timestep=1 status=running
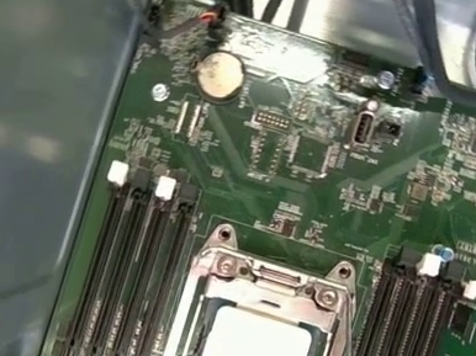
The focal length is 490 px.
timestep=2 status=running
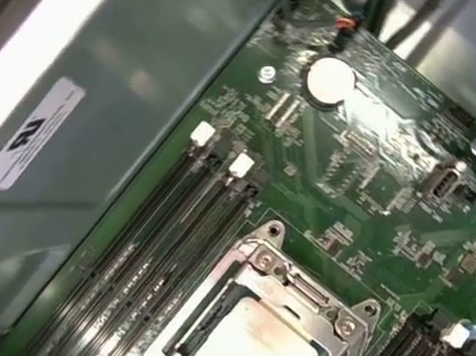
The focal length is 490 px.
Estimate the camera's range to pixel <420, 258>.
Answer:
8.5 inches
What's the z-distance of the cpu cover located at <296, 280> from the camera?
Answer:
8.3 inches
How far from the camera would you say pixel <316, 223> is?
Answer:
8.6 inches
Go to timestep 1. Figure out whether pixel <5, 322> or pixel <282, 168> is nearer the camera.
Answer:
pixel <5, 322>
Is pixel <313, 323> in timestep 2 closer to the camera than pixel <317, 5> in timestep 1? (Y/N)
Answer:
Y
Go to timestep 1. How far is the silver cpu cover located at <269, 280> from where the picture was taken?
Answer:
8.3 inches
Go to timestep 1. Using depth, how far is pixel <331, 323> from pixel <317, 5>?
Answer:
5.8 inches
